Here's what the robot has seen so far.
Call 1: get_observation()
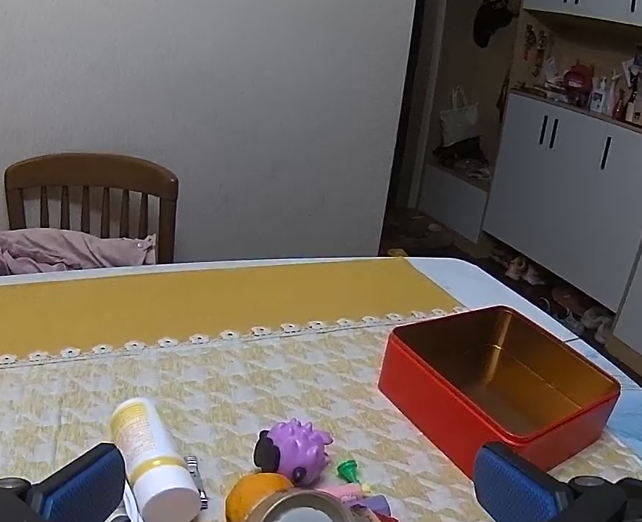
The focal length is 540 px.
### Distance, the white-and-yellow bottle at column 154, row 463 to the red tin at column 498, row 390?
0.399 m

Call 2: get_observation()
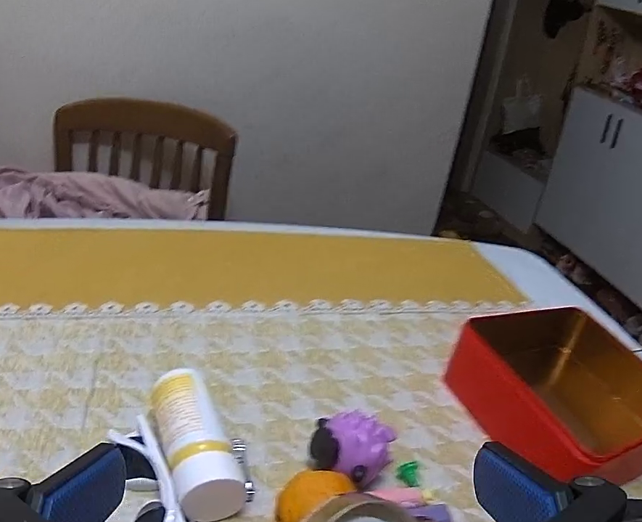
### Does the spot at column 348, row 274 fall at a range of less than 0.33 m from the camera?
no

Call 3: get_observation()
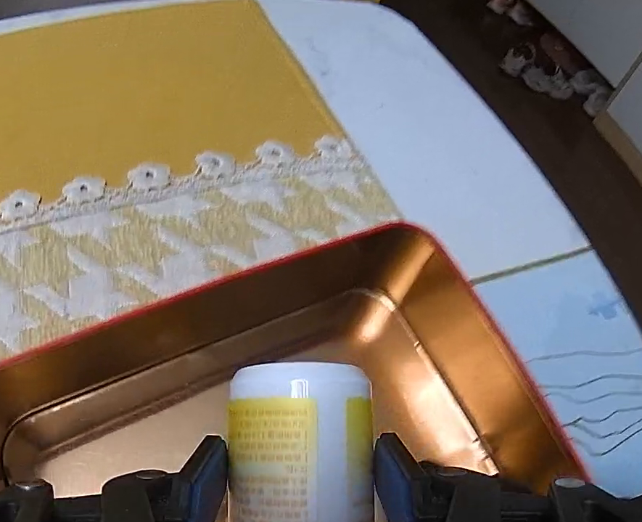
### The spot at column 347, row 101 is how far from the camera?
0.347 m

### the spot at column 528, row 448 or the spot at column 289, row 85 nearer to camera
the spot at column 528, row 448

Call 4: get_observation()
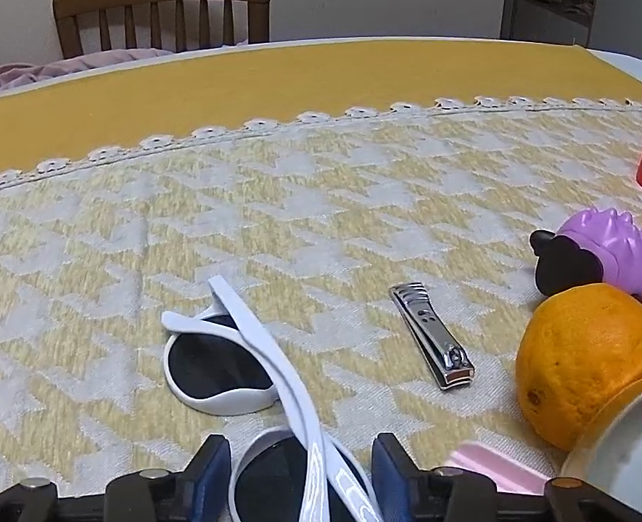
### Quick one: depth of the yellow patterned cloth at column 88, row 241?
0.255 m

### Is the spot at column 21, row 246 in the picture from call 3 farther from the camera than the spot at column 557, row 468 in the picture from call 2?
no

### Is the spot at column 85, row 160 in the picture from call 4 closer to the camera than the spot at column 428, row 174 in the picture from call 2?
yes

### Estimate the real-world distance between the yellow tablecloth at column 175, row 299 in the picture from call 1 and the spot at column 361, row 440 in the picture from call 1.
0.308 m

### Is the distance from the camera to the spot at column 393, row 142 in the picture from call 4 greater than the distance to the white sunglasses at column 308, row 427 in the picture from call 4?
yes

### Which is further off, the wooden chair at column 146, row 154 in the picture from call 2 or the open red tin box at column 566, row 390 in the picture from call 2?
the wooden chair

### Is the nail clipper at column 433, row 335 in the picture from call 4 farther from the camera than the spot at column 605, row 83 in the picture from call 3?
no

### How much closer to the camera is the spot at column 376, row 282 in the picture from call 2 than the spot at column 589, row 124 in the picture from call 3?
1.201 m

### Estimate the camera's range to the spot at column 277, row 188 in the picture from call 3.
0.287 m

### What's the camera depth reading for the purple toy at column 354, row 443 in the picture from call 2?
0.346 m

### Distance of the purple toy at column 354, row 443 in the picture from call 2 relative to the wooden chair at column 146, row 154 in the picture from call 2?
1.048 m

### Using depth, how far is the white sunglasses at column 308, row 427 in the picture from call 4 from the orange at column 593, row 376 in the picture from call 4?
0.086 m

